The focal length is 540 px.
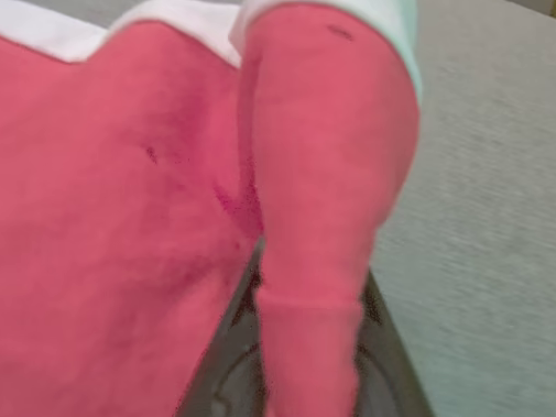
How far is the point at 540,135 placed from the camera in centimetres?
22.5

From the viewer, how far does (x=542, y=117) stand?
9.18 inches

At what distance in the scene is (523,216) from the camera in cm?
19.4

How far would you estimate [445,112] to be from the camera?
0.706ft

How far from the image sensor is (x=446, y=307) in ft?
0.54

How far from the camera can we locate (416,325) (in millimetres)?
159

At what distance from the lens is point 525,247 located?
0.611 ft

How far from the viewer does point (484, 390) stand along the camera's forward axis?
15.3 centimetres
